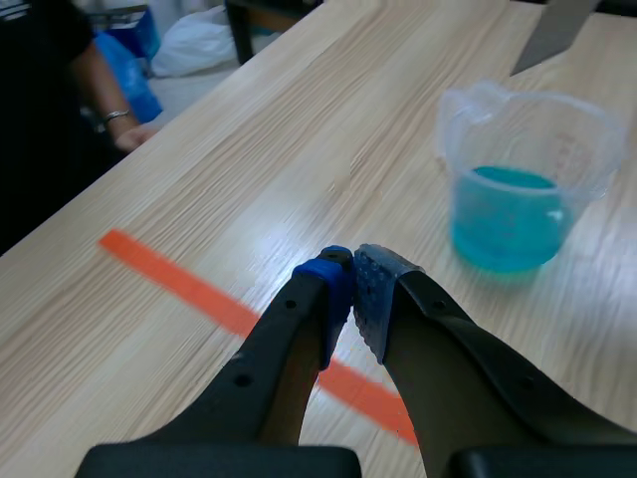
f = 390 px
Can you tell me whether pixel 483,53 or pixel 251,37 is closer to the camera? pixel 483,53
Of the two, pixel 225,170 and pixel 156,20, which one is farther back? pixel 156,20
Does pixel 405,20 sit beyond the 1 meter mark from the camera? no
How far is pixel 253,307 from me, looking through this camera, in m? 0.275
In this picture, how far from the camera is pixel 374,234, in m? 0.301
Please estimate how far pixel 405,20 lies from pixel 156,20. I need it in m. 2.216
